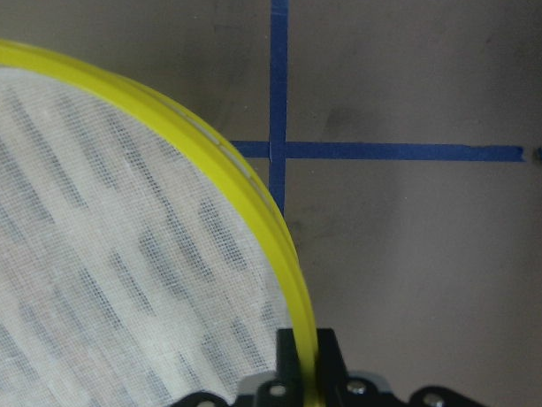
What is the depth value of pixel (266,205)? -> 5 in
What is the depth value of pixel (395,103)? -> 10 in
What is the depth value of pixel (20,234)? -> 6 in
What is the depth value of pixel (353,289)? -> 11 in
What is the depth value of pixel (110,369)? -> 7 in
